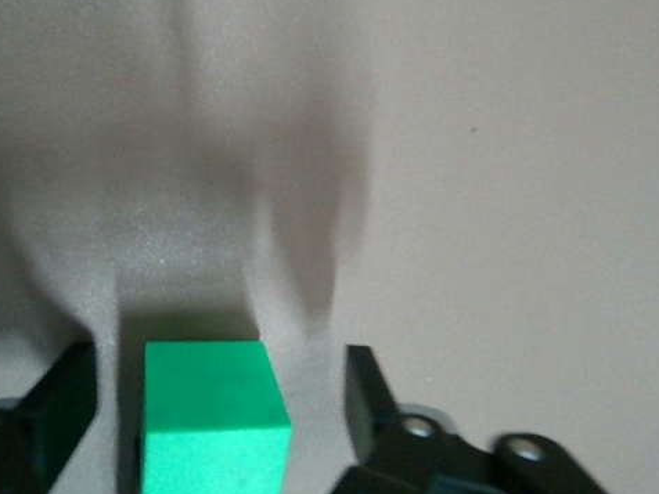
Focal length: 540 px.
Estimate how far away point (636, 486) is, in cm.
22.8
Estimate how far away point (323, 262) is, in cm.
15.9
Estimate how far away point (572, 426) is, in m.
0.21
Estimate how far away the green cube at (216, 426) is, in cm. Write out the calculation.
Actual size ≈ 3.6 cm
Endpoints: (143, 426), (291, 426)
Apparent size = 291 − 143 = 148 px
Distance from the camera = focal length × actual size ÷ apparent size = 540 × 3.6 ÷ 148 = 13.1 cm
